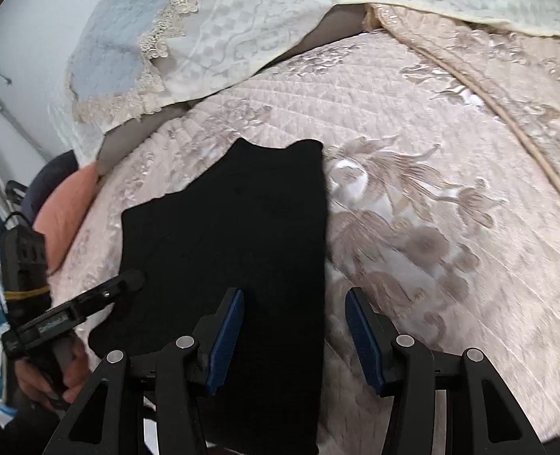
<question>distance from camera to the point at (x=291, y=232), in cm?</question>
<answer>about 15.5 cm</answer>
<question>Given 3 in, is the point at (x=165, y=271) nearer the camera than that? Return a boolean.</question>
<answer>false</answer>
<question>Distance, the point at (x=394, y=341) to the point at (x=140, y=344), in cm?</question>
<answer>about 18.1 cm</answer>
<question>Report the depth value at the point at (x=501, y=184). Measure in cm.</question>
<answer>about 9.9 cm</answer>
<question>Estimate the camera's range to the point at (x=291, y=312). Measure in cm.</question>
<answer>about 12.7 cm</answer>
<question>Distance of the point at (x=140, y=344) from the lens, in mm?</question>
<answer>about 157 mm</answer>
